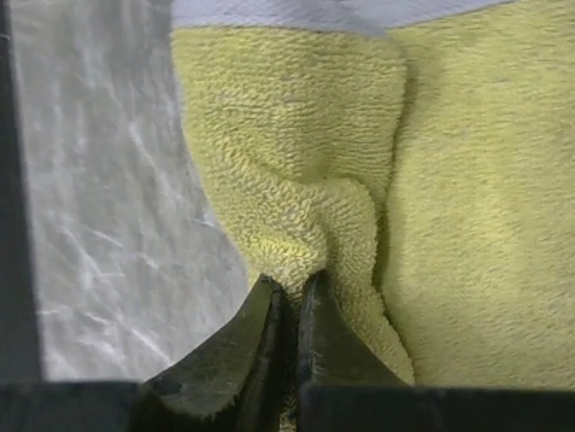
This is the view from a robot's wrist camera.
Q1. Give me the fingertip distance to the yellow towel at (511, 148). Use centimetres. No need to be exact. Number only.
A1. 6

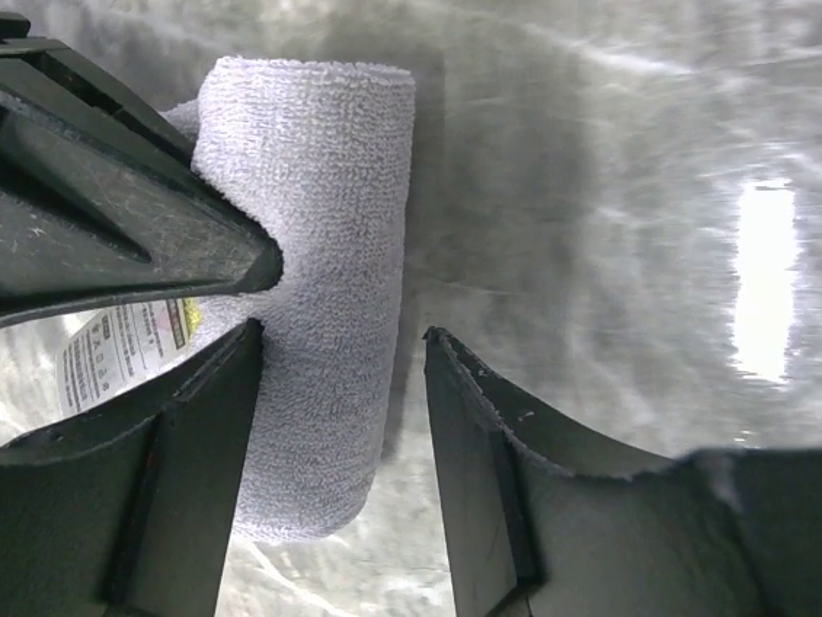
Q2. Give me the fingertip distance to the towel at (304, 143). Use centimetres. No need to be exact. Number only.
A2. 5

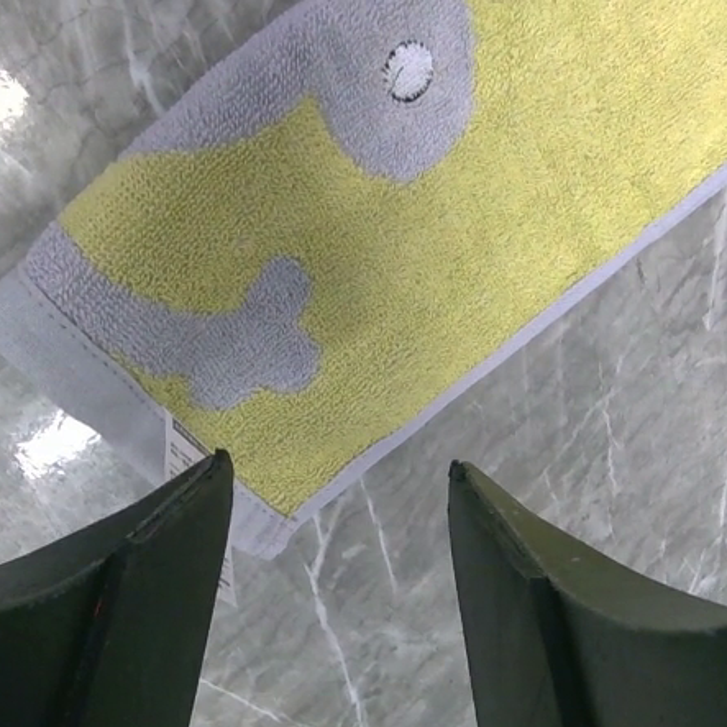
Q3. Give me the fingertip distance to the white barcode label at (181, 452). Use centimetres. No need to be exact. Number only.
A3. 6

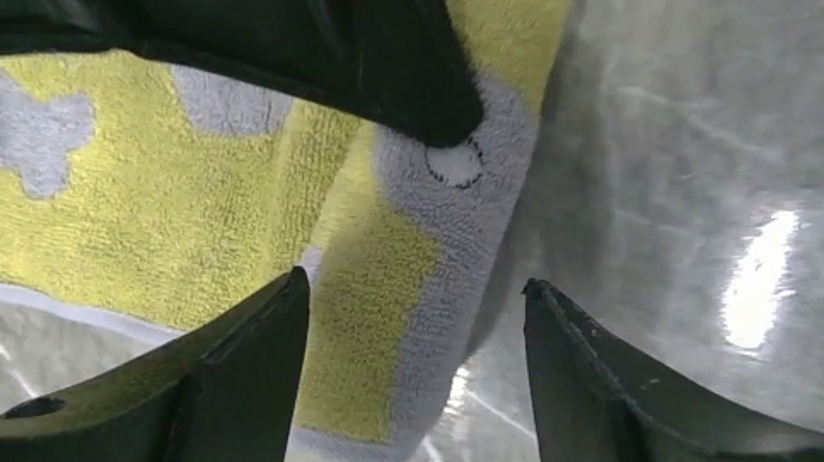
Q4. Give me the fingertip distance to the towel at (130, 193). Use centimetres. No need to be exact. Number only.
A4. 13

